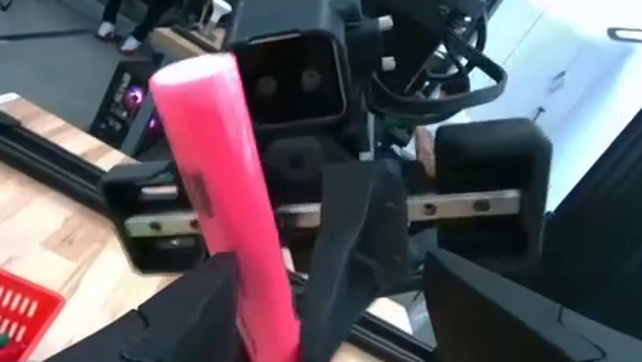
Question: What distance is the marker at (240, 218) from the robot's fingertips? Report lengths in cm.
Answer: About 2.6 centimeters.

